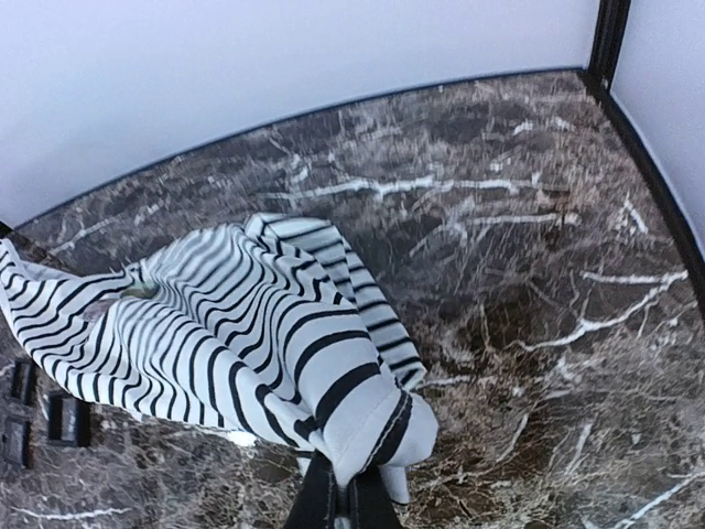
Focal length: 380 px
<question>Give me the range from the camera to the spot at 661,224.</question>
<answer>Estimated at 271mm.</answer>
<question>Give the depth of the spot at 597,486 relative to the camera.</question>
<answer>Approximately 203mm.</answer>
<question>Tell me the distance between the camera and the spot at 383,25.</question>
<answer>The depth is 376mm.</answer>
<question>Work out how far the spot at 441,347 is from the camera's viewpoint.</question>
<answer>Roughly 288mm from the viewpoint.</answer>
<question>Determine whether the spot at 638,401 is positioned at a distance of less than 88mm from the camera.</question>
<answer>No</answer>
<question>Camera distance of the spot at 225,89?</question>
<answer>The camera is 443mm from the spot at 225,89.</answer>
